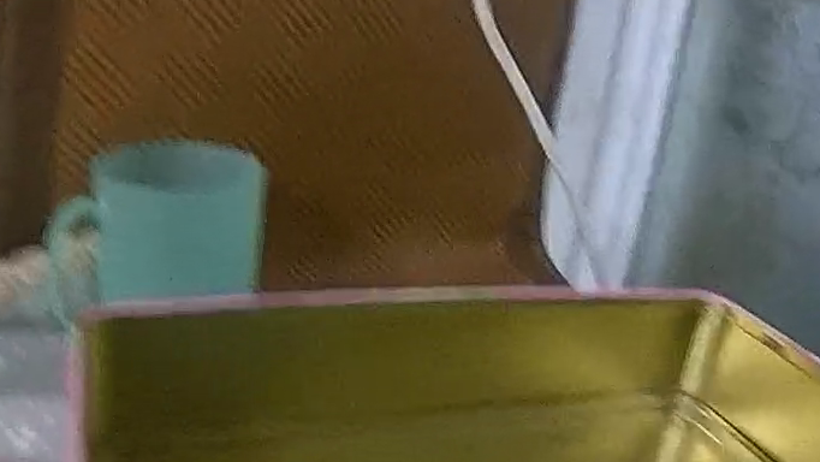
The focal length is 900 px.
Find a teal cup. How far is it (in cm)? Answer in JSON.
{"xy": [166, 219], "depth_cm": 38.3}
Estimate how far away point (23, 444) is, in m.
0.348
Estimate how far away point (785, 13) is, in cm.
45.9
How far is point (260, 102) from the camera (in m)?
0.432
